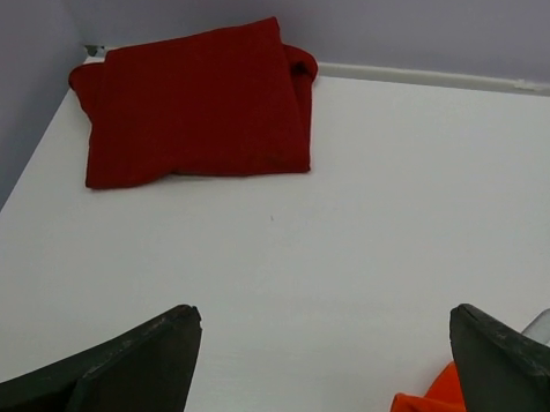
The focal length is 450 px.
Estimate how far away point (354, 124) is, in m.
0.557
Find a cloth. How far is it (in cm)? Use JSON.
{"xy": [215, 102], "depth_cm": 51.4}
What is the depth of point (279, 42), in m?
0.546
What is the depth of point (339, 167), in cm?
51.8
